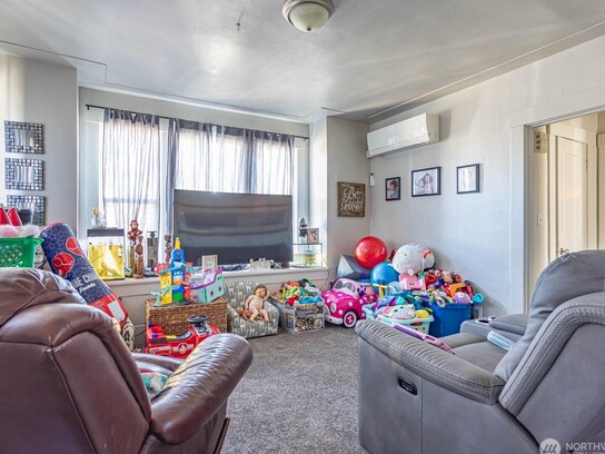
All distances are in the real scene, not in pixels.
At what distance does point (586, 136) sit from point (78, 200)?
5.42 m

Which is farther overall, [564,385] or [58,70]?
[58,70]

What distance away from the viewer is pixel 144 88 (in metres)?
3.31

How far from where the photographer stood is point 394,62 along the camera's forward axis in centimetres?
289

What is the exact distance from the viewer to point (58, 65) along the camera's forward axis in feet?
9.13

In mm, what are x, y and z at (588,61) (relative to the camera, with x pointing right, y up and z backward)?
(2148, 1243, -2612)

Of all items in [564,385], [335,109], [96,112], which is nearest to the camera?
[564,385]

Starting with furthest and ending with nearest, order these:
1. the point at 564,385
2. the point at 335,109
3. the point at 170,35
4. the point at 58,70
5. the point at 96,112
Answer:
the point at 335,109, the point at 96,112, the point at 58,70, the point at 170,35, the point at 564,385

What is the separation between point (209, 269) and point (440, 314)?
226 cm

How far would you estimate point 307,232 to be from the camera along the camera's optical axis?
431 cm

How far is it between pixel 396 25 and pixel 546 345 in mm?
2214

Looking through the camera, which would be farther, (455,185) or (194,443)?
(455,185)

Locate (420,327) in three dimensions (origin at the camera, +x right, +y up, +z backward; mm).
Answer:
(1065, -911, -3058)

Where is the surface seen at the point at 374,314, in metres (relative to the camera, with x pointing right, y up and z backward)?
(0.70, -0.86, -3.32)

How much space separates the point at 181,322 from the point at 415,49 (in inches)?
116

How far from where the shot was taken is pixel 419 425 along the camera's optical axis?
1245 mm

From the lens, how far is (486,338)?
195cm

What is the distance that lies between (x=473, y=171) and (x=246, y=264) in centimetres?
263

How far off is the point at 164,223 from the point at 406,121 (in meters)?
2.98

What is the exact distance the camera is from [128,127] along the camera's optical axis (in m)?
3.45

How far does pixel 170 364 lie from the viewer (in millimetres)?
1508

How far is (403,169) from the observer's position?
4.16 m

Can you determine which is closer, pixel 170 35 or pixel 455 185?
pixel 170 35
